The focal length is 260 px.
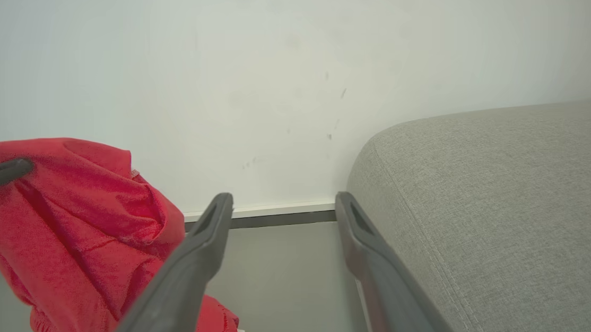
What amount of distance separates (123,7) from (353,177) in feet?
1.600

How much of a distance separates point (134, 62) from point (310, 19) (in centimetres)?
33.5

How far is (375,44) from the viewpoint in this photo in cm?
47.5

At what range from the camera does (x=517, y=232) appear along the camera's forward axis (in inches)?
7.66

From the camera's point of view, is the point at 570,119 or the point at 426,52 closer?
the point at 570,119

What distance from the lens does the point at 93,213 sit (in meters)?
0.189

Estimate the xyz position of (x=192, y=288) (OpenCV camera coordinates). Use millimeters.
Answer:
(-30, 35, 71)

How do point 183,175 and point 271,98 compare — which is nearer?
point 271,98

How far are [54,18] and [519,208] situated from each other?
734mm

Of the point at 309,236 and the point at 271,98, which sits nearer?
the point at 271,98

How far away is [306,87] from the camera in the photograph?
513mm

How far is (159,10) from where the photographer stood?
17.92 inches

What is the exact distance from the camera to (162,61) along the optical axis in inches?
19.48

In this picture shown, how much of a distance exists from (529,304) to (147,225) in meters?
0.289

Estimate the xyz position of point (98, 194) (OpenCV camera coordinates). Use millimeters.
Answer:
(-151, 22, 192)

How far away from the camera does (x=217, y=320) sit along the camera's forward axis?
24.0 cm

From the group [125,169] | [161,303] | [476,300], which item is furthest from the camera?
[125,169]

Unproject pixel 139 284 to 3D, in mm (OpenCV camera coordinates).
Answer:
(-130, 98, 201)

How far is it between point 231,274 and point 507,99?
690mm

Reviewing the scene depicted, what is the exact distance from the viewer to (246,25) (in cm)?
46.5

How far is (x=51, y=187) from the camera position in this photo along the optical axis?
0.572 ft

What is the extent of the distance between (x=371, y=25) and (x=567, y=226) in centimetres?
40.4

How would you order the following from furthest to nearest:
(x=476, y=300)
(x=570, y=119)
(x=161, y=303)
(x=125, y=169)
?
(x=570, y=119) → (x=125, y=169) → (x=476, y=300) → (x=161, y=303)
